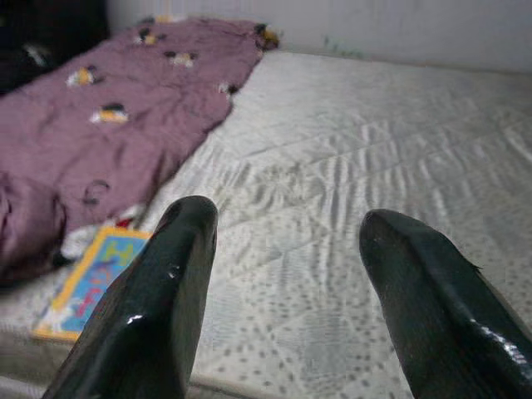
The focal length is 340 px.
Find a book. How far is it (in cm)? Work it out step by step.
Location: (115, 247)
Edge pixels: (53, 339), (127, 229)
Apparent size = sqrt((127 - 53)**2 + (339 - 229)**2) = 133 px
True size ~ 18.5 cm
Depth = focal length * true size / apparent size = 340 * 18.5 / 133 = 47.3 cm
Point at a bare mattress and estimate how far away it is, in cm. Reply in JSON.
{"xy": [326, 140], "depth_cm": 83.7}
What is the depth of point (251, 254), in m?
0.538
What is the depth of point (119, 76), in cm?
107.1
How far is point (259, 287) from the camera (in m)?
0.491
